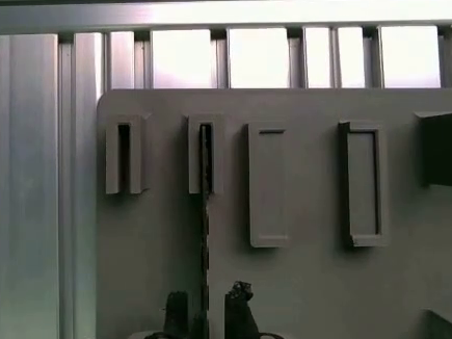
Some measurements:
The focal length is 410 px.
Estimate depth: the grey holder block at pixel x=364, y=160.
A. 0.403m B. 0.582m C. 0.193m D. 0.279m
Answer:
C.
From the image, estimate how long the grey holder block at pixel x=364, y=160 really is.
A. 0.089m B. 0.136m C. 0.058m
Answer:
C.
